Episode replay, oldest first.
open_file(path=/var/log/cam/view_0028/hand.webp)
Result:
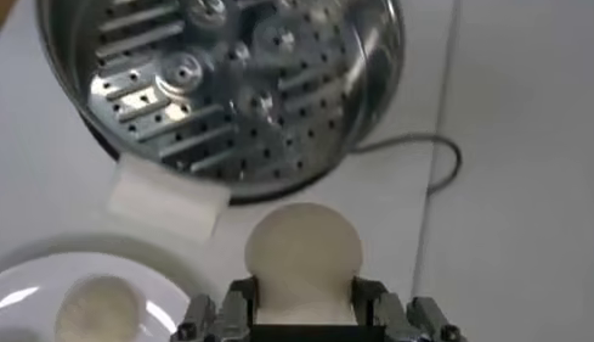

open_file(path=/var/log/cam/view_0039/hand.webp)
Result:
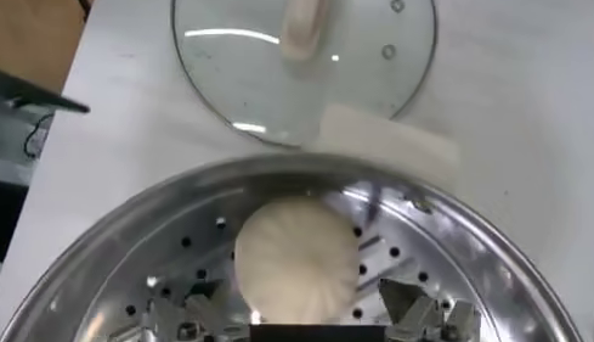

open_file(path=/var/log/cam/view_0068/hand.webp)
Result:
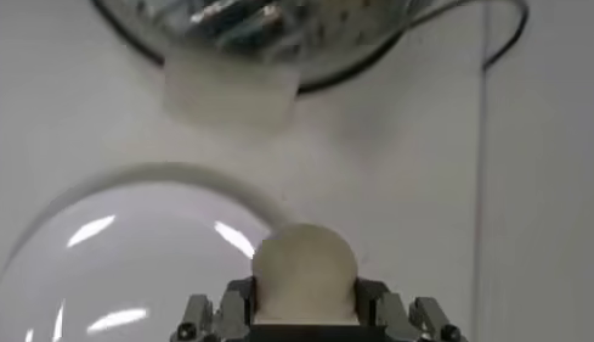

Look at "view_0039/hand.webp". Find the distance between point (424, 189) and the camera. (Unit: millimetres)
About 192 millimeters

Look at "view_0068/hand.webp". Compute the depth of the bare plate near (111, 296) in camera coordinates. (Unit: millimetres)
About 391 millimeters

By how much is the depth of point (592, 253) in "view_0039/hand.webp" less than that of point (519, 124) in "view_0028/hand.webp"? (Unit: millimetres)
233 millimeters

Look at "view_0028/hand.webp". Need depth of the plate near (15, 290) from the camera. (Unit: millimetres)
About 405 millimeters

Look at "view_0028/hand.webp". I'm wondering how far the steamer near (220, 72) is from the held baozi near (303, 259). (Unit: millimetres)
About 232 millimeters

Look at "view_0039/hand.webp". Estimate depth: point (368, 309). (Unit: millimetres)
About 257 millimeters

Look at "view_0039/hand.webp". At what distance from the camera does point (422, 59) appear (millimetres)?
About 430 millimeters

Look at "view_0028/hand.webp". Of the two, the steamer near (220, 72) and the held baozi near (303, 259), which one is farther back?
The steamer

